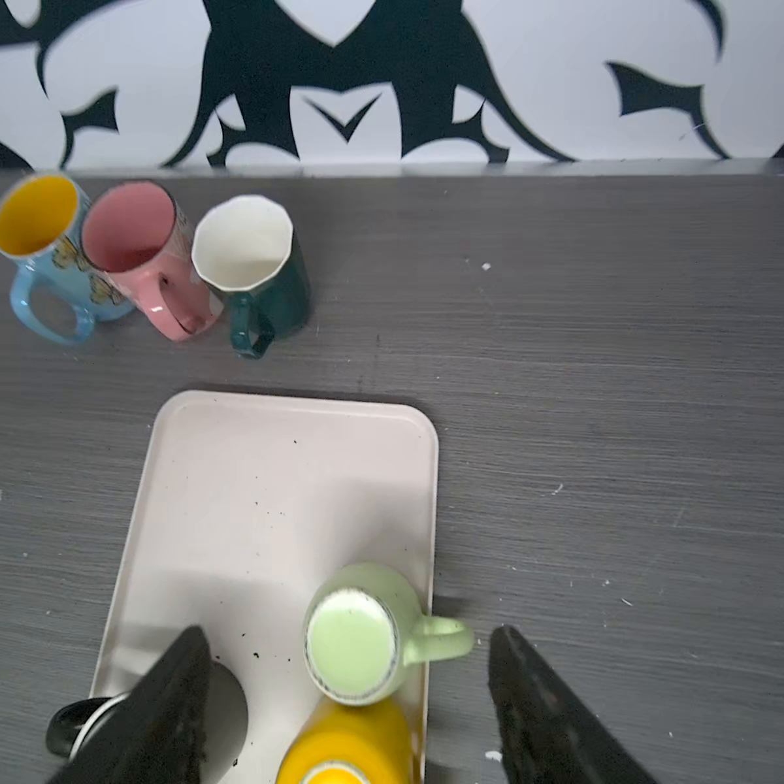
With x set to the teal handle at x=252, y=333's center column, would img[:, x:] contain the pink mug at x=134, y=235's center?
No
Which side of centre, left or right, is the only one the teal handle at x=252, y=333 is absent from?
Right
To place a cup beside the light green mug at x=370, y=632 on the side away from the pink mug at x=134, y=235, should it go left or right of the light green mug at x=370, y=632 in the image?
Right
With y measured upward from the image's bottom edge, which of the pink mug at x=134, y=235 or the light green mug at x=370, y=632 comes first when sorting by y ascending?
The light green mug
